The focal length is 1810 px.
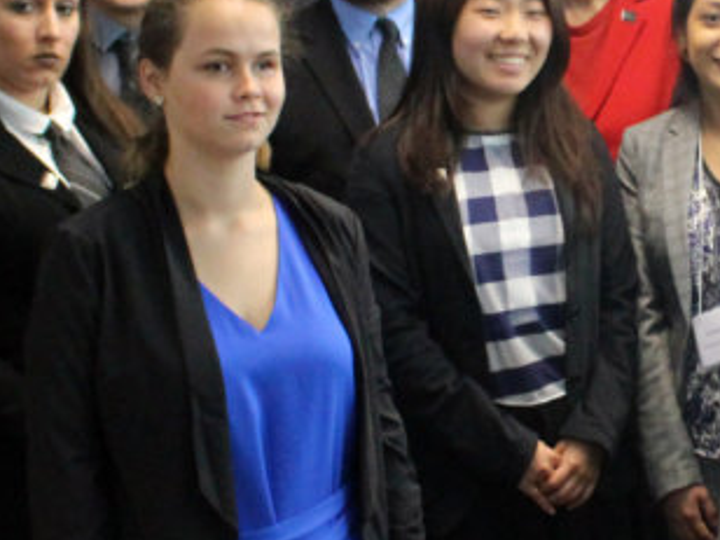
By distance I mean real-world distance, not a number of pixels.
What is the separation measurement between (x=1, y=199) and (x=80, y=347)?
699 mm

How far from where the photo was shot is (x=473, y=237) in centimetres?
297

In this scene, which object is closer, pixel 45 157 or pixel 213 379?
pixel 213 379

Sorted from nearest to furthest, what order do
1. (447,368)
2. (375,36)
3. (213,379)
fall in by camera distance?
(213,379) < (447,368) < (375,36)

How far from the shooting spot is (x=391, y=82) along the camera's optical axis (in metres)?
3.54

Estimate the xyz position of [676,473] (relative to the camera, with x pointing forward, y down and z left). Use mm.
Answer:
(2984, 340, -528)

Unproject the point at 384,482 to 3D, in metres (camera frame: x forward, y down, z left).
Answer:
(2.55, 0.30, -0.03)

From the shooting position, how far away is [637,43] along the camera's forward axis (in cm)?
359

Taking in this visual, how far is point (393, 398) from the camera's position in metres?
2.78

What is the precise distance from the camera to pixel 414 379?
9.53ft

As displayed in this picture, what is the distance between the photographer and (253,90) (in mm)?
2359

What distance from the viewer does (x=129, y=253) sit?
2358mm

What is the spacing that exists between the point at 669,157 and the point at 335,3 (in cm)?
80

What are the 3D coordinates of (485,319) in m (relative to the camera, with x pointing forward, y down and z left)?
(2.98, 0.08, -0.20)

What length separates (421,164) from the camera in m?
2.97

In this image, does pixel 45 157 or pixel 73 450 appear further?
pixel 45 157

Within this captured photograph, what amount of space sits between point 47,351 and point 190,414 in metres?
0.20

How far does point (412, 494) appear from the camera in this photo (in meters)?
2.60

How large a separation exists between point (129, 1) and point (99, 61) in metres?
0.21

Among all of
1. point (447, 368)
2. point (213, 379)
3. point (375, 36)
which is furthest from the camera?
point (375, 36)

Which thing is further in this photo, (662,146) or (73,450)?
(662,146)

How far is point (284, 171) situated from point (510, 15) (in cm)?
63

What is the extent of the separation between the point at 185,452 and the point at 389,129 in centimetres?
91
